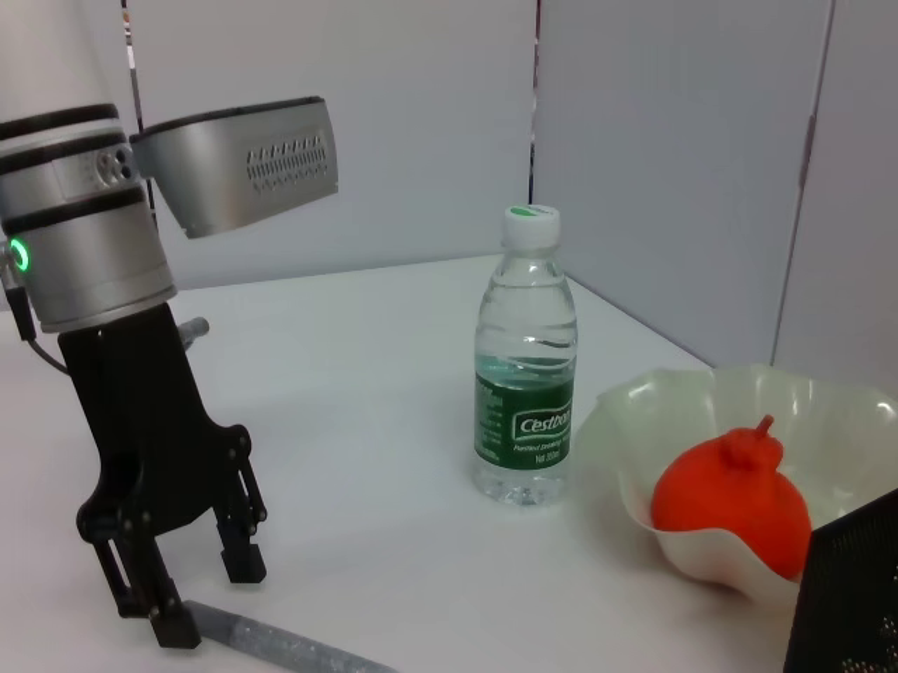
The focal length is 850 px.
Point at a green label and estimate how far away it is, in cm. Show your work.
Pixel: (522, 433)
Opposite edges: (476, 422), (570, 425)
Size in pixels = sqrt((570 - 476)**2 + (425 - 422)**2) = 94 px
Physical size ~ 5.5 cm
Distance = focal length * physical size / size in pixels = 850 * 5.5 / 94 = 49.7 cm
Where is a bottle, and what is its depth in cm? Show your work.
Pixel: (525, 351)
Opposite edges: (522, 504), (528, 207)
Size in pixels = sqrt((528 - 522)**2 + (504 - 207)**2) = 297 px
Physical size ~ 17.8 cm
Distance = focal length * physical size / size in pixels = 850 * 17.8 / 297 = 50.9 cm
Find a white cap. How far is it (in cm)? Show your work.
Pixel: (531, 227)
Opposite edges: (503, 227), (559, 227)
Size in pixels = 559 - 503 = 56 px
Physical size ~ 3.0 cm
Distance = focal length * physical size / size in pixels = 850 * 3.0 / 56 = 45.5 cm
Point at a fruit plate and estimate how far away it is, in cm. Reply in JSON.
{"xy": [836, 431], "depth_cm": 53.3}
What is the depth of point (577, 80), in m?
0.832
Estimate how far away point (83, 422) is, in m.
0.602
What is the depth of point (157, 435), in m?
0.361
